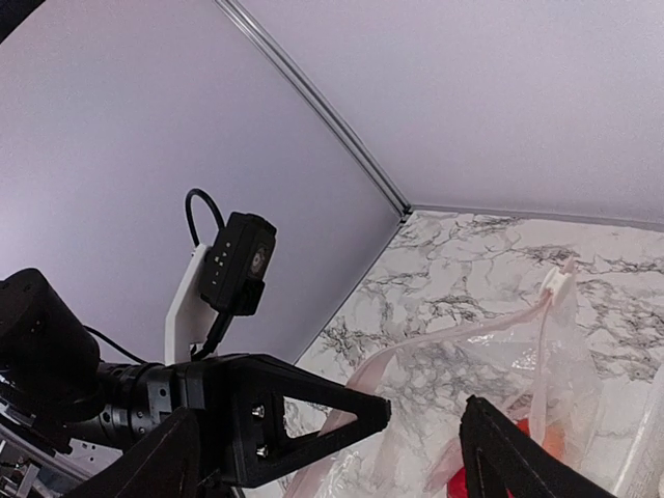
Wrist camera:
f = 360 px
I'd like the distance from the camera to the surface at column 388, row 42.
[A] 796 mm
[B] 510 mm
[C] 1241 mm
[B]
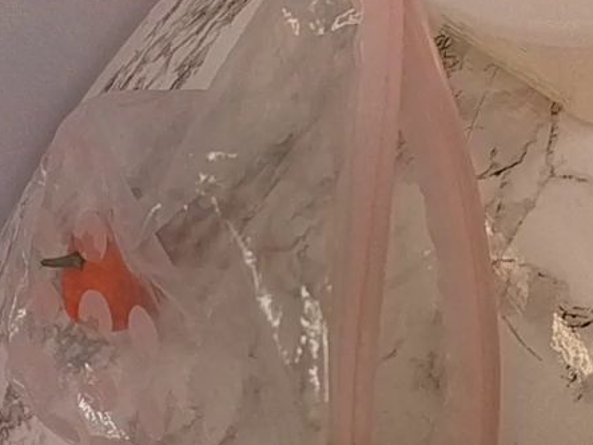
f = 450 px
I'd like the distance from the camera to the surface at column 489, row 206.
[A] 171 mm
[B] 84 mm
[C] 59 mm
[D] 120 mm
[A]
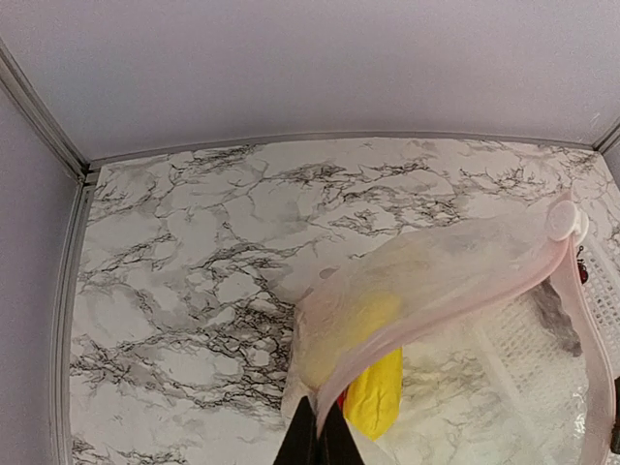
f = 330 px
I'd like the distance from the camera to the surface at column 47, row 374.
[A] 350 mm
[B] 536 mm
[A]
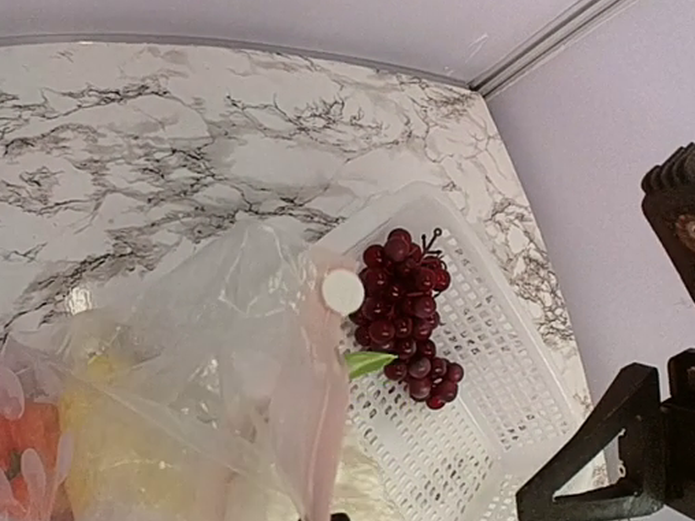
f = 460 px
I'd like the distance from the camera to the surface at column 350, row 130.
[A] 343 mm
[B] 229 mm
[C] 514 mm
[C]
